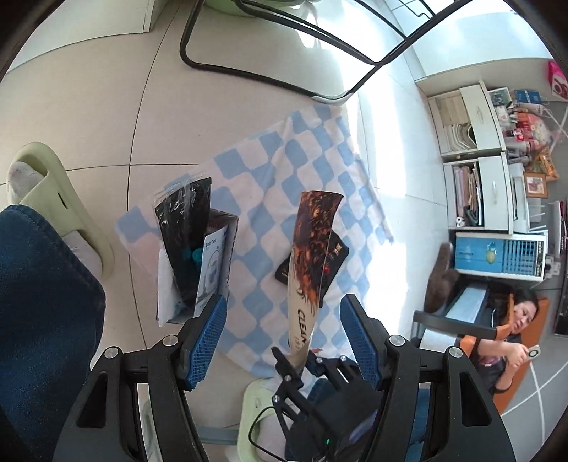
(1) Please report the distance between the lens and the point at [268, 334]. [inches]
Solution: approx. 14.4 inches
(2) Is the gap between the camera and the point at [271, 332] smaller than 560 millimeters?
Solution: yep
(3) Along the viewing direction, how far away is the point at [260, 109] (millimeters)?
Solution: approx. 333 millimeters
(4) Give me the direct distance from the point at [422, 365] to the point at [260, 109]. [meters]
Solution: approx. 0.395 meters
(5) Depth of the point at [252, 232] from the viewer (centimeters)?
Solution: approx. 33.9 centimeters
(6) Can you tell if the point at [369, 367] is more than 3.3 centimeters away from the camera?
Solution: yep
